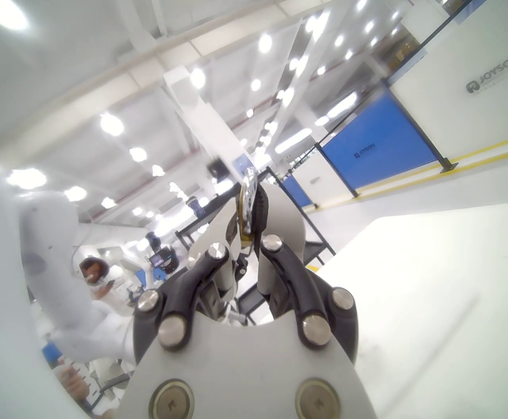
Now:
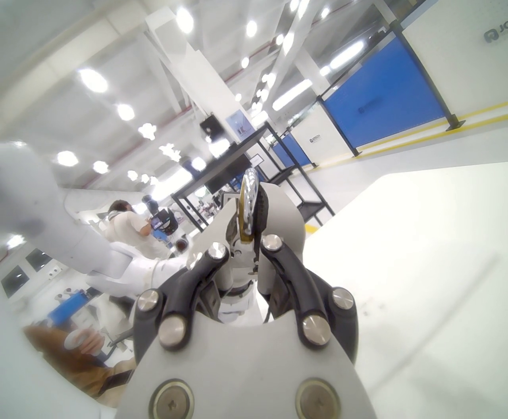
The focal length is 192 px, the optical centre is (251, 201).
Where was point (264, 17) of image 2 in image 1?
[267, 75]
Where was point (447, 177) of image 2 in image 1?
[432, 222]
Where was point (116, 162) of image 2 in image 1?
[124, 199]
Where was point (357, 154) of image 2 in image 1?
[356, 195]
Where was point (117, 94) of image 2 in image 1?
[132, 137]
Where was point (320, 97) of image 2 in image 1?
[318, 143]
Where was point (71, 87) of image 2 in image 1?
[90, 129]
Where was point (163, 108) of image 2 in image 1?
[173, 150]
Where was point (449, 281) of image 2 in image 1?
[435, 322]
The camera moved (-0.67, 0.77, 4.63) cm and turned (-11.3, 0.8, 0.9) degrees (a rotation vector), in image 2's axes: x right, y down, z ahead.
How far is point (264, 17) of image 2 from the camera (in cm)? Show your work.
Match in image 1: (267, 75)
Lens distortion: too large to triangulate
Depth ≈ 448.5 cm
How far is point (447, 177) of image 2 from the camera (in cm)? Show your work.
Match in image 1: (432, 222)
Lens distortion: too large to triangulate
Depth ≈ 40.7 cm
